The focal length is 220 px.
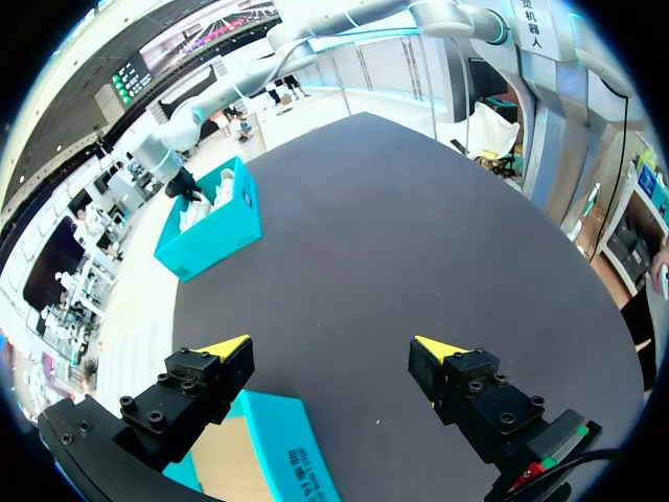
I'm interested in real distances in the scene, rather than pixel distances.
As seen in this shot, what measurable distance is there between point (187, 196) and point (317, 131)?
685mm

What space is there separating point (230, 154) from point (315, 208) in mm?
4689

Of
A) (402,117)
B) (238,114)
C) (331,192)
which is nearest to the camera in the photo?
(331,192)

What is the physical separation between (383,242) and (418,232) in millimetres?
77

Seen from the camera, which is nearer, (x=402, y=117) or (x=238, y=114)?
(x=402, y=117)

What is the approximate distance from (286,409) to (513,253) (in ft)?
1.544

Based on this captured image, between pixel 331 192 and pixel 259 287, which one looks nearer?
pixel 259 287

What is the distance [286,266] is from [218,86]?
0.567 m

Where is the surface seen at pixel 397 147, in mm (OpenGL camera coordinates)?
(218, 360, -652)

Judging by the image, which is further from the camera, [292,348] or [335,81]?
[335,81]

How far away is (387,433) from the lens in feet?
0.751

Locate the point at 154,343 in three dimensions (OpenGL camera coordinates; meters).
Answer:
(-1.744, -0.854, -1.514)

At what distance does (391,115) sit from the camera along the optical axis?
287.0 cm

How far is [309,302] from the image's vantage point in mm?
403

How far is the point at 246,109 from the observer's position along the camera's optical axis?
564.9cm

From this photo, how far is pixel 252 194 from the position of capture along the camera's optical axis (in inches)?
26.31

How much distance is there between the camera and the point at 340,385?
295 mm

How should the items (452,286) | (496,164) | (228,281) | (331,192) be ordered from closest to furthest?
1. (452,286)
2. (228,281)
3. (331,192)
4. (496,164)

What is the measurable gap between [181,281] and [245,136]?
5.467 metres

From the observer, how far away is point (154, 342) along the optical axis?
152.4 cm

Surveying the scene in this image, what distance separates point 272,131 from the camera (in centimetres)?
413.0

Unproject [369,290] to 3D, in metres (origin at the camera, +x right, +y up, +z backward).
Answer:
(0.065, -0.060, -0.382)

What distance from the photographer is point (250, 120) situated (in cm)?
521.4
